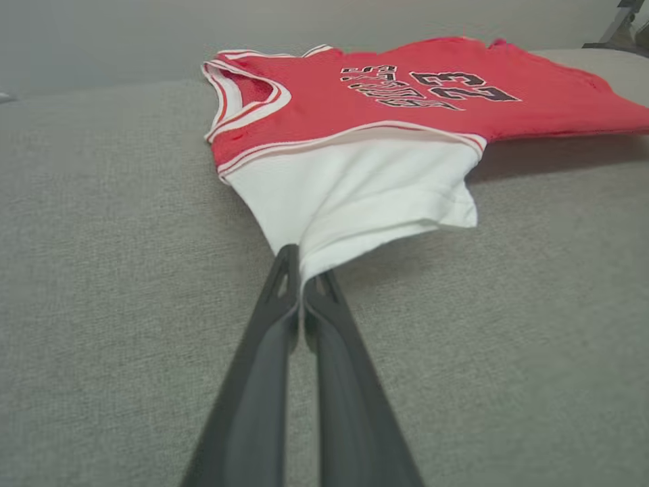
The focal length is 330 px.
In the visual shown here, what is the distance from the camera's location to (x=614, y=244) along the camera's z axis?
250 millimetres

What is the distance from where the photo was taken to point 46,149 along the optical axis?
24.2cm

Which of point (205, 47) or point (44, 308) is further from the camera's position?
point (205, 47)

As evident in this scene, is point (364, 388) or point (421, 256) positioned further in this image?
point (421, 256)

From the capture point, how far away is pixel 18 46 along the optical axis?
1.425ft

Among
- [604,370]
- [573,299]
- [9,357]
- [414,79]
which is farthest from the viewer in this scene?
[414,79]

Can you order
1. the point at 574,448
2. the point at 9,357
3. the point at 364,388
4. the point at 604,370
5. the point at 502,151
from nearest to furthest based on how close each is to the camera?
the point at 364,388
the point at 9,357
the point at 574,448
the point at 604,370
the point at 502,151

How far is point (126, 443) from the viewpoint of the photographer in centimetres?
14.4

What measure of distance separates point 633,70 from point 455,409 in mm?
587

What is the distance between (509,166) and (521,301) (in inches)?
5.00

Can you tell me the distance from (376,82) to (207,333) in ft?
1.00

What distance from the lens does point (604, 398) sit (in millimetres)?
192

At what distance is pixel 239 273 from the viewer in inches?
7.76

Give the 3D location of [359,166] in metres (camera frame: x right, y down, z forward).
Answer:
(0.019, -0.043, 0.182)

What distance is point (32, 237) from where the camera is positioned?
0.632 ft

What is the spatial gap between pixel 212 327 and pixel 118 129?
0.676ft

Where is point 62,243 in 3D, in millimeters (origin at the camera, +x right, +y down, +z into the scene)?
(-168, 0, 193)

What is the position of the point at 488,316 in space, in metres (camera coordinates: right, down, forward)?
(0.096, 0.043, 0.205)

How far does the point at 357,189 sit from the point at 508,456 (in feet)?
0.50

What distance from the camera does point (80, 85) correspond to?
0.50m

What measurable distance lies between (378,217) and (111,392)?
0.505ft

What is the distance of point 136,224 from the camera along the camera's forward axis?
207 mm
